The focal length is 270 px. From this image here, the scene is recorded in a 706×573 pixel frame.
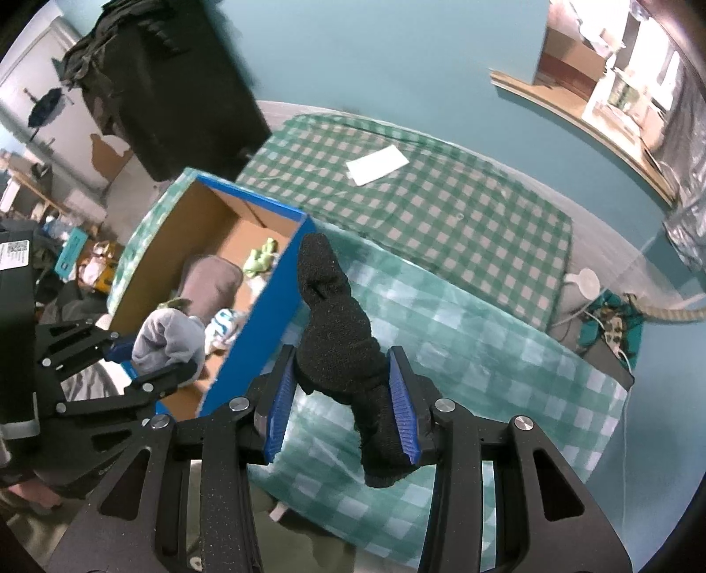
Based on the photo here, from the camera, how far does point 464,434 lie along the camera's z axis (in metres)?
0.061

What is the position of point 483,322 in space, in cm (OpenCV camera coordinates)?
(19.1, 5.1, 32.9)

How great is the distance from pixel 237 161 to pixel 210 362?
1.154 meters

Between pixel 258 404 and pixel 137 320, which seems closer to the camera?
pixel 258 404

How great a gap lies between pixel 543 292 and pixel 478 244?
0.794ft

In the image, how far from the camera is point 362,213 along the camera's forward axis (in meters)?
0.803

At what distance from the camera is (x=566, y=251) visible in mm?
625

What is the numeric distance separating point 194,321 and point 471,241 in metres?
0.745

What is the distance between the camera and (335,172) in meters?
0.894

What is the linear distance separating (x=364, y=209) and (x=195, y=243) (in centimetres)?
52.9

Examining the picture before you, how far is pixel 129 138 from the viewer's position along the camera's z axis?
2.405ft

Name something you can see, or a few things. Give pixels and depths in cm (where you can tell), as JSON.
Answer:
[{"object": "checked plastic cover", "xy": [463, 344], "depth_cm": 32.6}, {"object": "black sock", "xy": [340, 335], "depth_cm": 11.0}, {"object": "grey sock", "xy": [170, 340], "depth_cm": 15.5}, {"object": "power strip", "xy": [613, 318]}, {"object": "box", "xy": [260, 326], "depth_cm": 30.1}]

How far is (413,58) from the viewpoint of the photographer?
54.2 centimetres

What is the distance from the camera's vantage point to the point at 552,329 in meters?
0.899

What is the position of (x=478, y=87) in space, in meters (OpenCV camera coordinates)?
(0.368, -0.530, 0.519)

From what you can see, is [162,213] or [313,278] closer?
[313,278]

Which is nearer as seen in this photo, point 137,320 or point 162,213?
point 137,320

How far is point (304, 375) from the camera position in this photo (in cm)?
11.1
